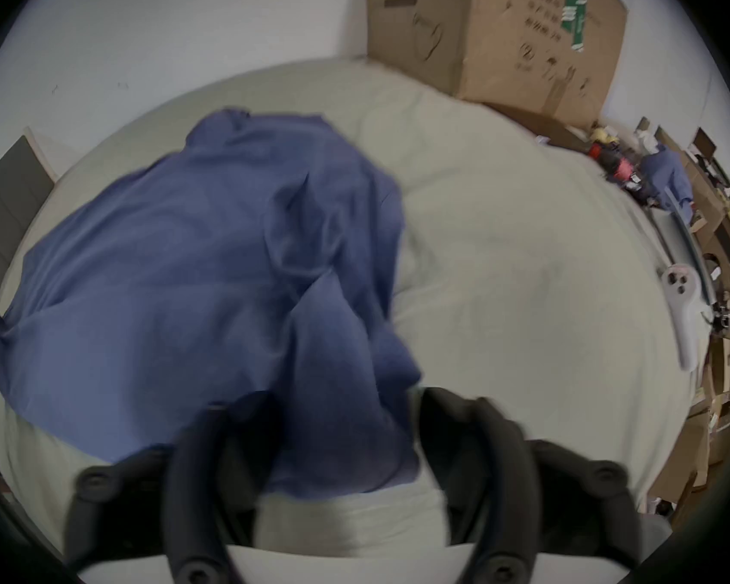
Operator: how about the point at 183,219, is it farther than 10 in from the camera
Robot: nope
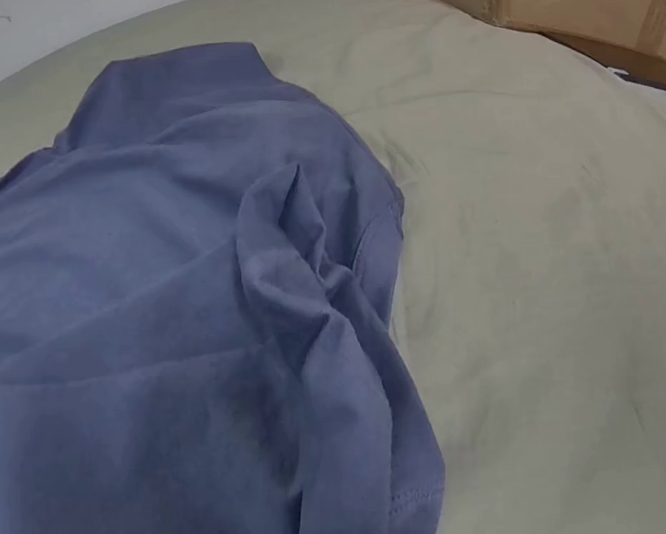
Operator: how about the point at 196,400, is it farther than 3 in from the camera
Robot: yep
